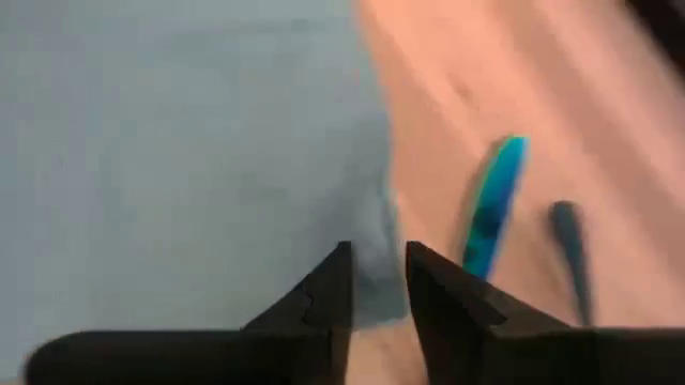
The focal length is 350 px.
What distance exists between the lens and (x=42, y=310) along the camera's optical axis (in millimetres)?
130

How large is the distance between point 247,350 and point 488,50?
8.09 inches

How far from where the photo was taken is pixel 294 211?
5.95 inches

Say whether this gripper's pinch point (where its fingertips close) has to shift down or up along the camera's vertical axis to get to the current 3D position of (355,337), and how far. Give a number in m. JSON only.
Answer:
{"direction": "down", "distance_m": 0.042}

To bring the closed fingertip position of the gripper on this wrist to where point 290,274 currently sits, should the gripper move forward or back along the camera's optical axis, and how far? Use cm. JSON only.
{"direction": "forward", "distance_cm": 3.8}

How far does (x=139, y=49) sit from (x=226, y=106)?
0.04 metres

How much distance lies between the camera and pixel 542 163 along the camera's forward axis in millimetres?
185

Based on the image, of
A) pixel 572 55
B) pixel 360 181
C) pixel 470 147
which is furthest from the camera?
pixel 572 55

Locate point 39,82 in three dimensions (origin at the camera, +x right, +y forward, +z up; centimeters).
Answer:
(-12.8, 14.4, 4.7)

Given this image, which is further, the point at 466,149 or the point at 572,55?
the point at 572,55

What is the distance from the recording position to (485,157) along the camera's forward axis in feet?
0.59

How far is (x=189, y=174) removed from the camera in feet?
0.48

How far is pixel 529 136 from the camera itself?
0.19 m

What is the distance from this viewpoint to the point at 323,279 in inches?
3.03

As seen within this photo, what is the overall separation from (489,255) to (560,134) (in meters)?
0.08

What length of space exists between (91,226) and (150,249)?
0.96 inches

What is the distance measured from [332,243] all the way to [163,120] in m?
0.09

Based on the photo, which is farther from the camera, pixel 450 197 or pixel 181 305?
pixel 450 197

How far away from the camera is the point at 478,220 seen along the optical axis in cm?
17.1

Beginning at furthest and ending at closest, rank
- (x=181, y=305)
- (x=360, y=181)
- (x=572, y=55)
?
1. (x=572, y=55)
2. (x=360, y=181)
3. (x=181, y=305)

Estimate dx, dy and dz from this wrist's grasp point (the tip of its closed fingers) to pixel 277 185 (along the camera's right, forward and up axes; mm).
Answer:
(-40, 43, 23)

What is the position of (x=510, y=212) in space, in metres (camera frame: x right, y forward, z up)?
(0.084, 0.176, -0.009)

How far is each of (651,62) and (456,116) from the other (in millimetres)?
138

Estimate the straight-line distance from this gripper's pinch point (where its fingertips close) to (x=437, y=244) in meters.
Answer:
0.07

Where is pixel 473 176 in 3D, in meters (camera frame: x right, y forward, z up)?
(0.065, 0.176, 0.009)

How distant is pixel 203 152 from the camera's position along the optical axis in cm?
14.9

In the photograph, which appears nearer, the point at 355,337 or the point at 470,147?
the point at 355,337
